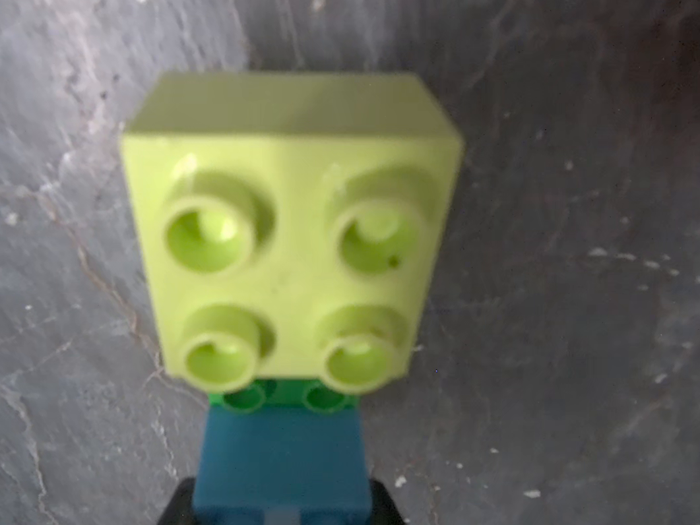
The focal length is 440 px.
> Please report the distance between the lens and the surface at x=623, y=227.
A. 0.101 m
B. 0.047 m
A
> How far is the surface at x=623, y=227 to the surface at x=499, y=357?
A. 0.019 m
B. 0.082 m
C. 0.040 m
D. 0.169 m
C
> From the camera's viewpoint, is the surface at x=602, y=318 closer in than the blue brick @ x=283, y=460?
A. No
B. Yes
A
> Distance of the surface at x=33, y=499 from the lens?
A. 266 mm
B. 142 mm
B
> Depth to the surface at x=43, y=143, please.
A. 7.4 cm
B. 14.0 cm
A
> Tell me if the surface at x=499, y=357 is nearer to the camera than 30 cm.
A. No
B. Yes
B
